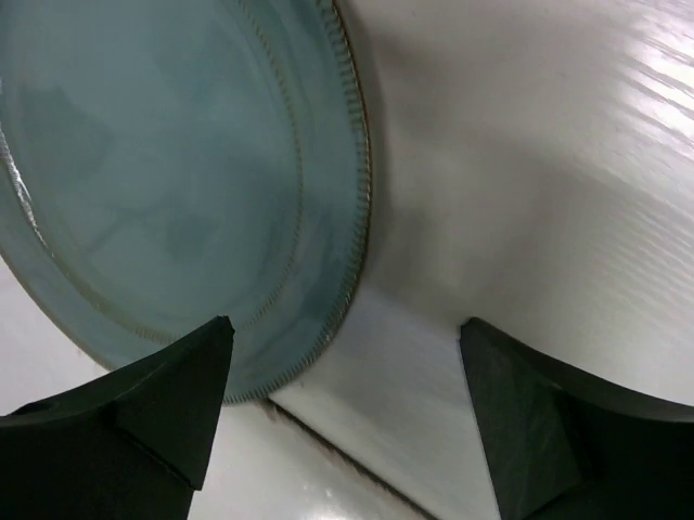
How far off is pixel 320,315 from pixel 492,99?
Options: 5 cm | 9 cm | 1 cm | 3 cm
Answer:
9 cm
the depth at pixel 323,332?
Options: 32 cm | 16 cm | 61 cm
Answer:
16 cm
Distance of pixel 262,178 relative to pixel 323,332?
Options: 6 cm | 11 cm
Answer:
6 cm
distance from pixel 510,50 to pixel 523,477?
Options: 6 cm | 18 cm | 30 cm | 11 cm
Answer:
11 cm
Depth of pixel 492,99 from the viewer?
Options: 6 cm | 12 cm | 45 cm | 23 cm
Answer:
12 cm
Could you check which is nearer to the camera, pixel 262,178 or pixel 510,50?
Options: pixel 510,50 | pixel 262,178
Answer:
pixel 510,50
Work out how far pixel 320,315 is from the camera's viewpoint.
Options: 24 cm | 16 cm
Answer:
16 cm
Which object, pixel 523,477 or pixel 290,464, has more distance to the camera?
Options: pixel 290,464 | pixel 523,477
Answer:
pixel 290,464
